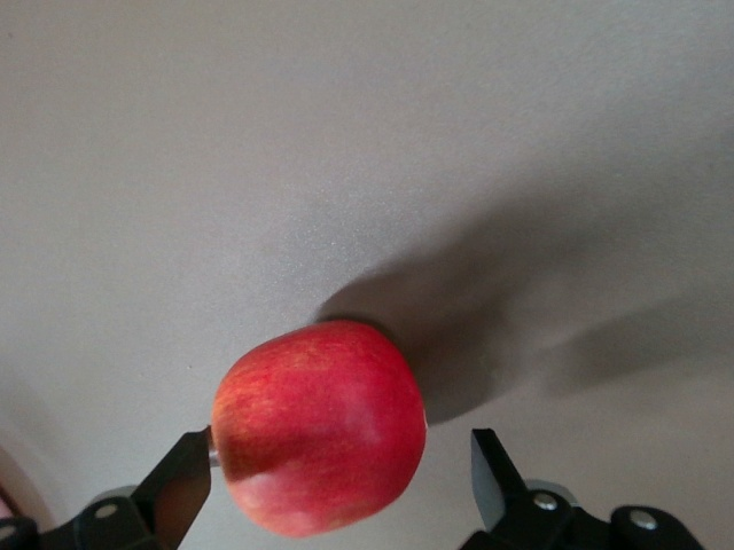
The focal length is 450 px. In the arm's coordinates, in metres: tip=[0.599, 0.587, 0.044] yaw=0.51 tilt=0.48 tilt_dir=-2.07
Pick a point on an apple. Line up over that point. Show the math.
Apple: at (319, 429)
Where the gripper would land: (340, 438)
Gap right in the picture ≈ 0.003 m
Gap up in the picture ≈ 0.020 m
Picture right, in the arm's axes = (cos(yaw), sin(yaw)) = (cos(0.51), sin(0.51)) = (0.873, 0.488)
Picture up, in the arm's axes = (-sin(yaw), cos(yaw)) = (-0.488, 0.873)
Move = gap right × picture right + gap up × picture up = 0.003 × (0.873, 0.488) + 0.020 × (-0.488, 0.873) = (-0.007, 0.019) m
New position = tip + move = (0.599, 0.587) + (-0.007, 0.019) = (0.592, 0.606) m
Distance to move = √((-0.007)² + 0.019²) = 0.02025 m
Lined up to begin with (within 0.02 m)? 0.02025 ≥ 0.02, so no
